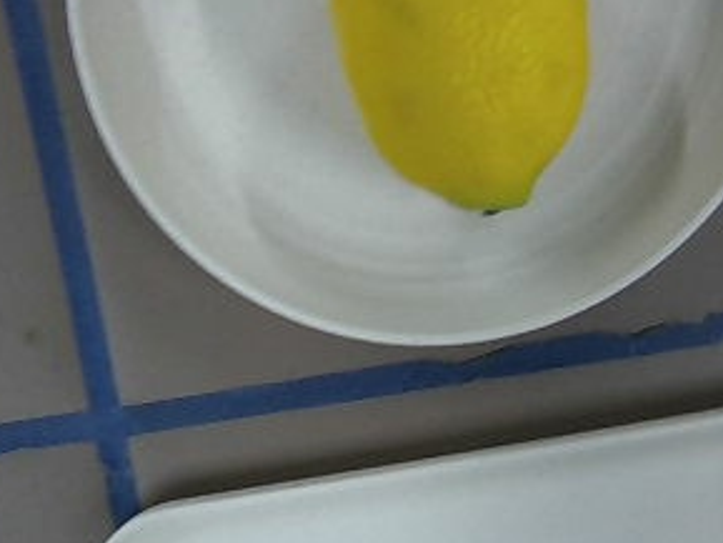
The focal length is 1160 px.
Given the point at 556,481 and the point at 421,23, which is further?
the point at 556,481

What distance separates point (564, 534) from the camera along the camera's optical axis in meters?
0.372

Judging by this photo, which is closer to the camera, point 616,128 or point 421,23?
point 421,23

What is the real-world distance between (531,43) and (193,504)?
17.6 centimetres

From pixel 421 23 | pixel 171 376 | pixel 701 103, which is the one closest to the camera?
pixel 421 23

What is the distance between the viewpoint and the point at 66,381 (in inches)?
14.12

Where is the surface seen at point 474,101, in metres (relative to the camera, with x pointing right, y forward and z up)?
(0.027, 0.285, 0.041)

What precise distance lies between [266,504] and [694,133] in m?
0.170

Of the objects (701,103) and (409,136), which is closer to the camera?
(409,136)

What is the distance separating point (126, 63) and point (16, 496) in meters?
0.144

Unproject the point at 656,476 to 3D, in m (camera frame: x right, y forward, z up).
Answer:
(0.092, 0.368, -0.064)

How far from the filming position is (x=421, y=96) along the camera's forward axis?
0.287 metres

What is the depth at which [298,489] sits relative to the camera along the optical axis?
0.364 metres

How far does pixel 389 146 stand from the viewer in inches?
11.87

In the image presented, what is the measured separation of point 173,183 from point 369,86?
70 millimetres

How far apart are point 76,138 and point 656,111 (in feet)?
0.559

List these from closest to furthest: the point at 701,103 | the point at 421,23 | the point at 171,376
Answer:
the point at 421,23 < the point at 701,103 < the point at 171,376

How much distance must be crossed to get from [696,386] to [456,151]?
12.6 cm

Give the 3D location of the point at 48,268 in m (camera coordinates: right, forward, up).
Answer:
(-0.096, 0.351, 0.001)

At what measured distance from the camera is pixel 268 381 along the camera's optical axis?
36.1cm

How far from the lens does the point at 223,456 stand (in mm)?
365

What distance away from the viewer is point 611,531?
37.2 cm

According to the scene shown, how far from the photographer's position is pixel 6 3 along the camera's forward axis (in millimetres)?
335
